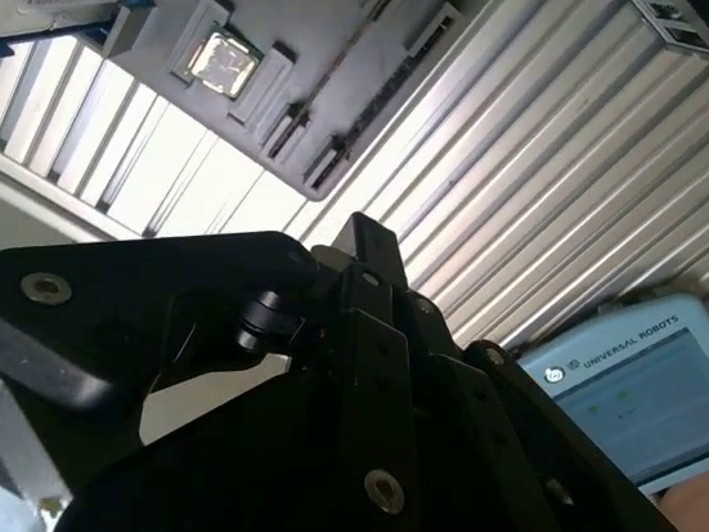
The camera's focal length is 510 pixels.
[request] please estimate depth for the spot at pixel (476, 300)
Measure in cm. Leave out the unit.
[reply] 43.0
[request] The spot at pixel (357, 132) from the spot at pixel (243, 451), distance? Measure in cm. Leave out the unit.
[reply] 30.1
[request] How far back from the lens is the spot at pixel (489, 323)? Measure in cm. Leave out the unit.
[reply] 44.5
[request] In this image, which is closer: the spot at pixel (434, 280) or the spot at pixel (243, 451)?
[reply] spot at pixel (243, 451)
[request] Distance of the spot at pixel (357, 132) from the lens? Measure in cm. Leave out the unit.
[reply] 34.6
[request] How far is the spot at pixel (596, 461) from where the picture was taken? Measure in cm. Leave out the unit.
[reply] 9.4
[request] Say the depth of the spot at pixel (166, 210). Measure in cm. Leave out the unit.
[reply] 38.8
